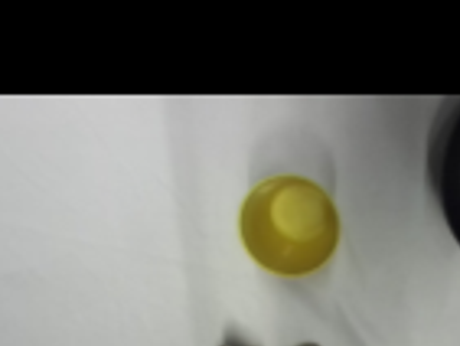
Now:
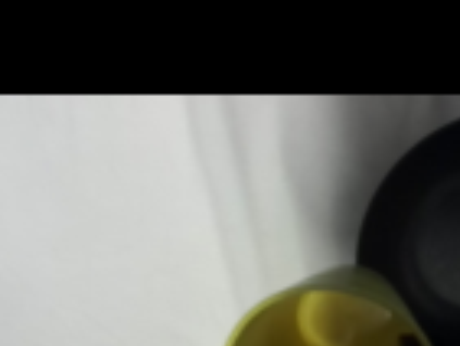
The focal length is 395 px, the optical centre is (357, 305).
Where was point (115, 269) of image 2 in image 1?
[198, 135]
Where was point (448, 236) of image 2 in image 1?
out of view
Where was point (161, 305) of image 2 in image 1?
[236, 178]
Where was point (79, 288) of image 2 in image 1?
[157, 149]
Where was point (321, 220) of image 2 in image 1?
[400, 123]
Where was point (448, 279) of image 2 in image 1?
out of view
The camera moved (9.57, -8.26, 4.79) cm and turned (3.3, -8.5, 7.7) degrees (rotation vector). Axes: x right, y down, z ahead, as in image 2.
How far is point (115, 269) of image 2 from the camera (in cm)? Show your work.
In image 1: (198, 135)
Lens distortion: small
Corrected for the turn = (198, 135) rotated by (-3.3, 8.5, -7.7) degrees = (247, 186)
Parallax in x = 247 - 115 = 132 px
Pixels from centre = 247 - 357 = -110 px
Depth = (focal length × move right - pixels from centre × move ahead) / parallax = (395 × 9.57 - (-110) × 4.79) / 132 = (3780.15 - (-526.9)) / 132 = 4307.05 / 132 = 32.6 cm
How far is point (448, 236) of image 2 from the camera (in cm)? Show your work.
In image 1: out of view, so can't triangulate
Depth ≈ 29.2 cm
